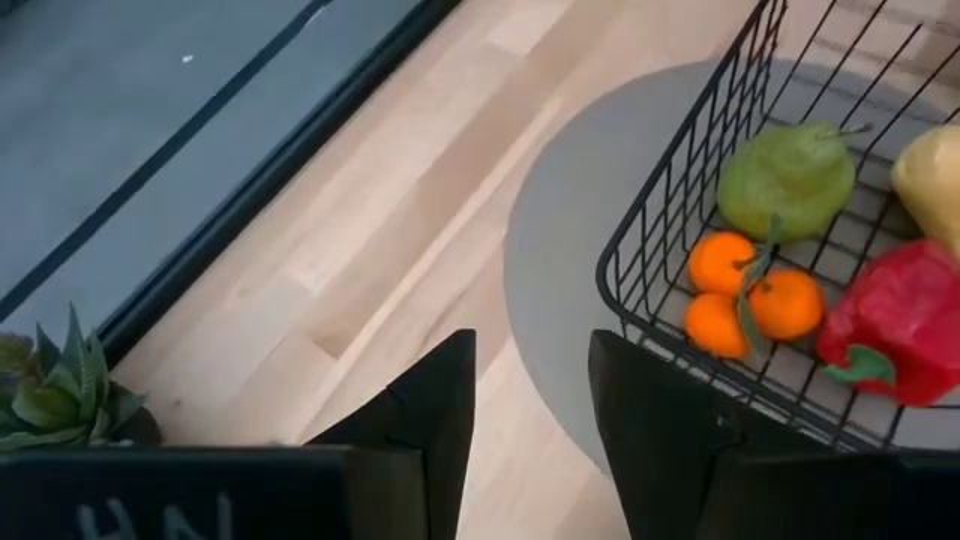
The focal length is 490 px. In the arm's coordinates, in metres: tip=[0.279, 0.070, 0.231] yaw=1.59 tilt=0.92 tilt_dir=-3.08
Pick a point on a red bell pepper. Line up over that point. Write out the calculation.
Red bell pepper: pixel (888, 339)
Where the gripper would land: (522, 504)
Offset right in the image: about 0.198 m
Offset up in the image: about 0.066 m
Image right, in the arm's axes = (cos(yaw), sin(yaw)) = (cos(1.59), sin(1.59)) = (-0.019, 1.000)
Image up, in the arm's axes = (-sin(yaw), cos(yaw)) = (-1.000, -0.019)
Move = offset right * image right + offset up * image up = 0.198 * (-0.019, 1.000) + 0.066 * (-1.000, -0.019) = (-0.070, 0.197) m
Target = tip + move = (0.279, 0.070) + (-0.070, 0.197) = (0.209, 0.267) m
Distance to move = sqrt((-0.070)^2 + 0.197^2) = 0.209 m
Lined up before moving (within 0.02 m)? 0.209 >= 0.02, so no
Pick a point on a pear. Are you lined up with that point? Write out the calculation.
Pear: pixel (927, 162)
Where the gripper would land: (522, 504)
Offset right in the image: about 0.267 m
Offset up in the image: about 0.183 m
Image right, in the arm's axes = (cos(yaw), sin(yaw)) = (cos(1.59), sin(1.59)) = (-0.019, 1.000)
Image up, in the arm's axes = (-sin(yaw), cos(yaw)) = (-1.000, -0.019)
Move = offset right * image right + offset up * image up = 0.267 * (-0.019, 1.000) + 0.183 * (-1.000, -0.019) = (-0.188, 0.264) m
Target = tip + move = (0.279, 0.070) + (-0.188, 0.264) = (0.091, 0.334) m
Distance to move = sqrt((-0.188)^2 + 0.264^2) = 0.324 m
Lined up (within 0.02 m)? 0.324 >= 0.02, so no
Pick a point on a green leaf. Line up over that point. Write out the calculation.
Green leaf: pixel (45, 405)
Where the gripper would land: (522, 504)
Offset right in the image: about -0.259 m
Offset up in the image: about 0.038 m
Image right, in the arm's axes = (cos(yaw), sin(yaw)) = (cos(1.59), sin(1.59)) = (-0.019, 1.000)
Image up, in the arm's axes = (-sin(yaw), cos(yaw)) = (-1.000, -0.019)
Move = offset right * image right + offset up * image up = -0.259 * (-0.019, 1.000) + 0.038 * (-1.000, -0.019) = (-0.033, -0.260) m
Target = tip + move = (0.279, 0.070) + (-0.033, -0.260) = (0.246, -0.190) m
Distance to move = sqrt((-0.033)^2 + (-0.260)^2) = 0.262 m
Lined up before moving (within 0.02 m)? 0.262 >= 0.02, so no
